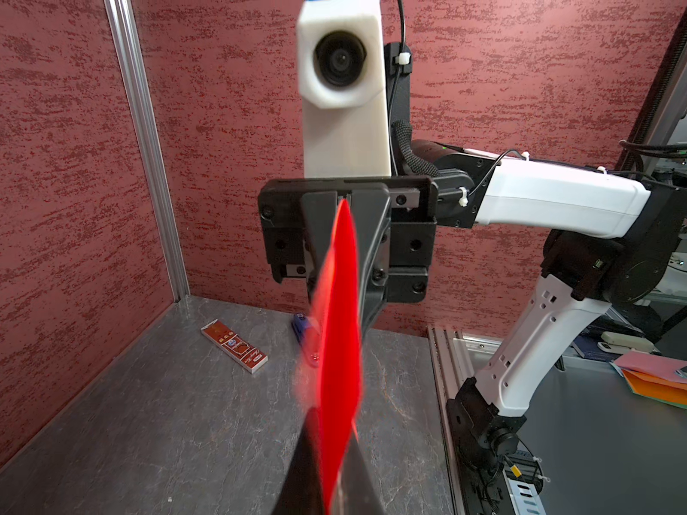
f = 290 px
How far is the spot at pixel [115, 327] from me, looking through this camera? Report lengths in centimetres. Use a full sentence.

From where the picture was taken, the spot at pixel [115, 327] is about 65.2 cm away.

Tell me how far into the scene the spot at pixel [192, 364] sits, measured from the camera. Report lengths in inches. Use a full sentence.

Looking through the camera, the spot at pixel [192, 364] is about 25.2 in away.

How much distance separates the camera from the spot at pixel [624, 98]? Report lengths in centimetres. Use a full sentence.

Seen from the camera, the spot at pixel [624, 98] lies at a depth of 54.8 cm.

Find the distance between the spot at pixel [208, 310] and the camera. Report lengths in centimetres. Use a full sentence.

Seen from the camera, the spot at pixel [208, 310] lies at a depth of 79.5 cm.

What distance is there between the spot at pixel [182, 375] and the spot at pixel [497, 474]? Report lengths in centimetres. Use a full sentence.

The direct distance between the spot at pixel [182, 375] and the spot at pixel [497, 474] works out to 62.1 cm.

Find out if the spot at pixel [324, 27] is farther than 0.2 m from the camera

No.

